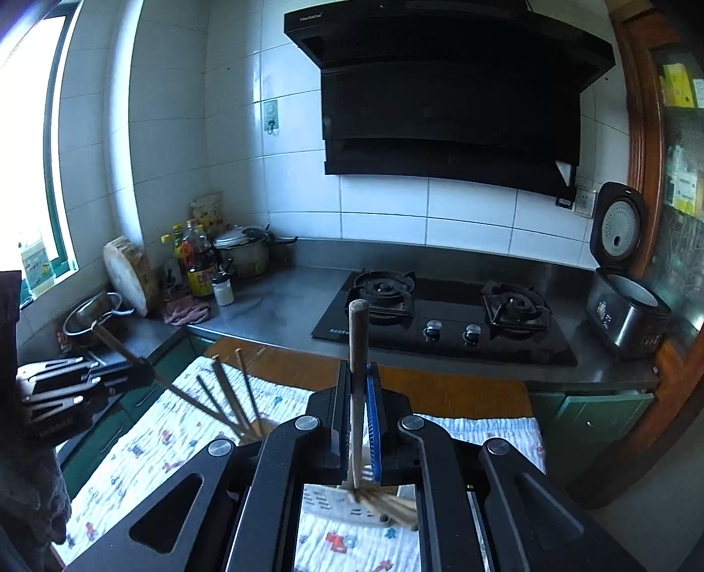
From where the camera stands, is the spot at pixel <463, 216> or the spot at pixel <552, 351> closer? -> The spot at pixel <552, 351>
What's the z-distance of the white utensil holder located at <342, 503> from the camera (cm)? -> 24.8cm
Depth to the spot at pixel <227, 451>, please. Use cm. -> 6.1cm
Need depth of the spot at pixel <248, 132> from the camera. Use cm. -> 99.5cm
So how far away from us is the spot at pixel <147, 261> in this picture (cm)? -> 73.2cm
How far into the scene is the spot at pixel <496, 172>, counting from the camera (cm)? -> 77.4cm
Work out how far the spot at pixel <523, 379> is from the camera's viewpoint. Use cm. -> 54.3cm
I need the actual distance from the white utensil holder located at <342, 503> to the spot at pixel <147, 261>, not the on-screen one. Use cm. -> 88.5cm
